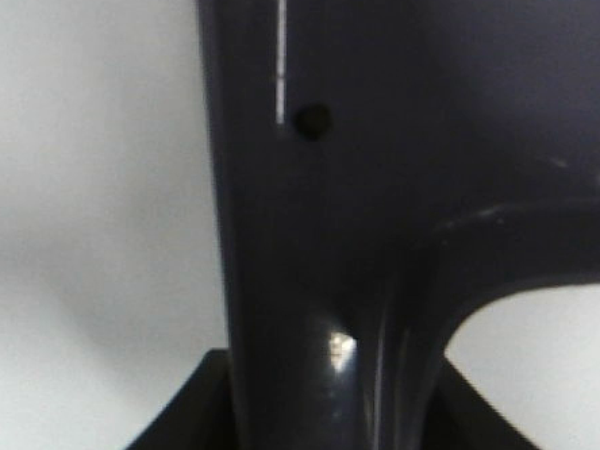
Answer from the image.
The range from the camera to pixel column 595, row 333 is 174 mm.
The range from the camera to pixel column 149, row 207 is 148 mm.
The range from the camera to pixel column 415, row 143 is 129 mm.
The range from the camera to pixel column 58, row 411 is 170 mm.
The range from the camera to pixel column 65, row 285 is 155 mm.
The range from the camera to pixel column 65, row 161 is 143 mm.
